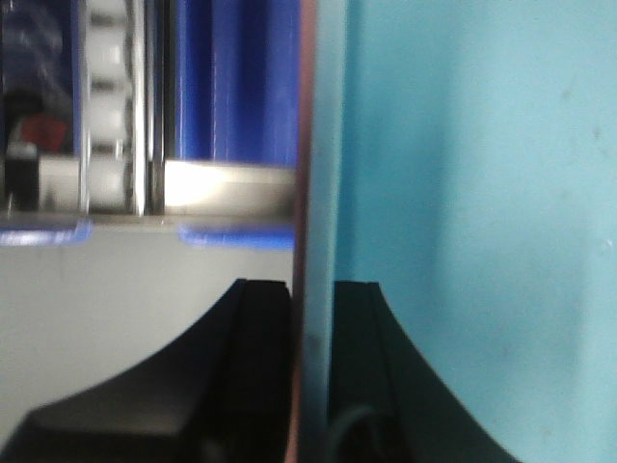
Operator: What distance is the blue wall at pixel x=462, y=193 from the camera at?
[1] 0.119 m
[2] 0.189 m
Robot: [2]
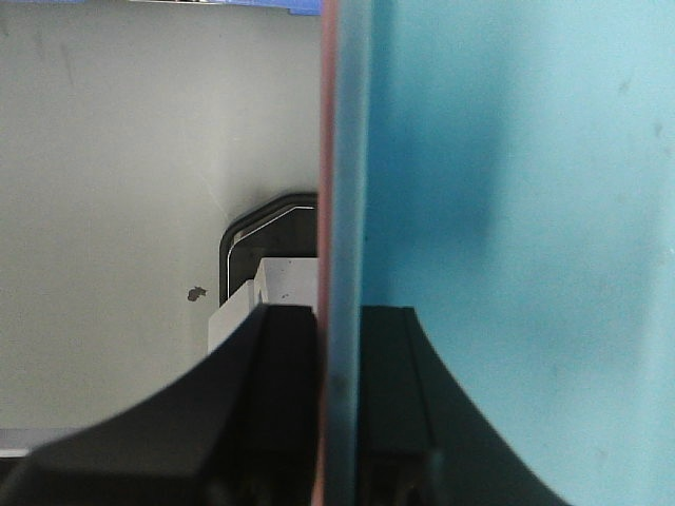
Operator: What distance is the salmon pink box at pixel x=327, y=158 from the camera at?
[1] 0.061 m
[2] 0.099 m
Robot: [2]
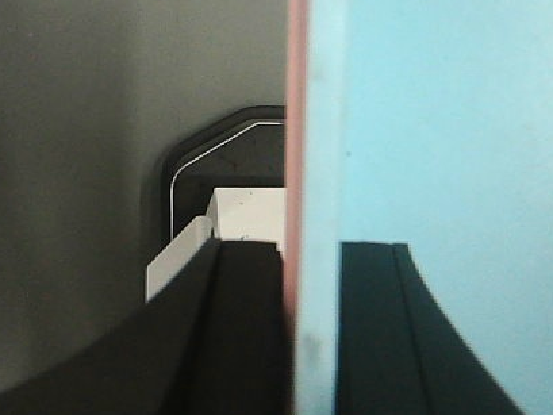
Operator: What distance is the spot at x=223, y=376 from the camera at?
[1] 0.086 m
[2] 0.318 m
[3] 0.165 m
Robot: [1]
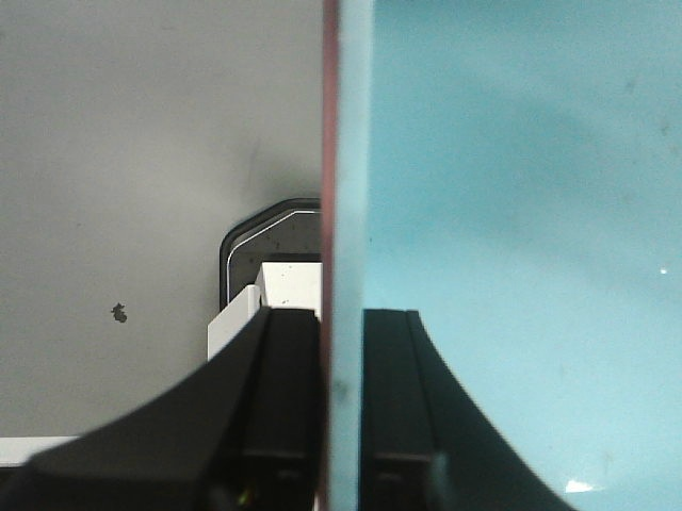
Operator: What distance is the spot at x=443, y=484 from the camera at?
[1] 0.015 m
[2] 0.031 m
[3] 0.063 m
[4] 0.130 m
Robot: [3]
